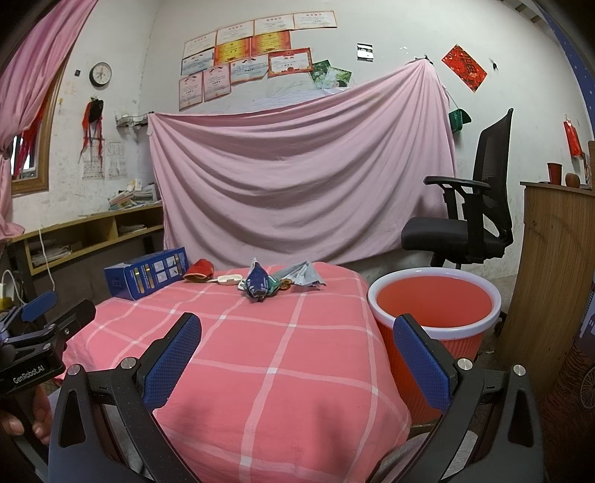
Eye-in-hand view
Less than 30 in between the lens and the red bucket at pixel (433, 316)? yes
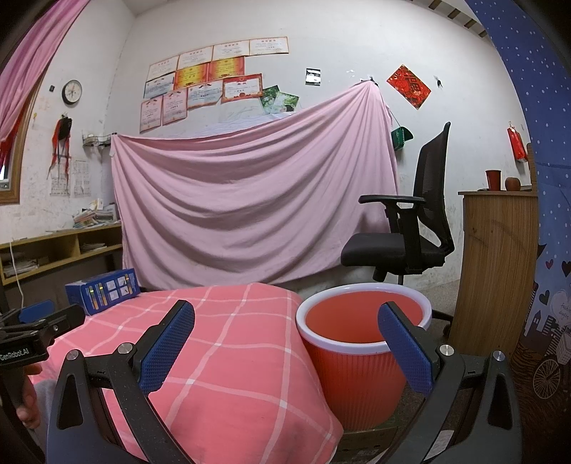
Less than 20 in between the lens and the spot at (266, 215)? no
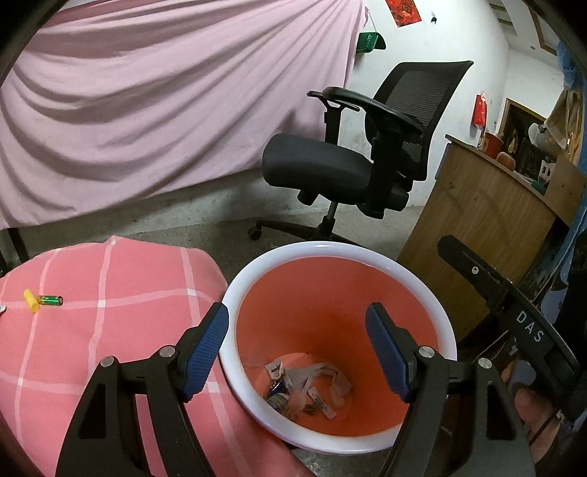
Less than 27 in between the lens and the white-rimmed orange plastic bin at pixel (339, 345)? yes
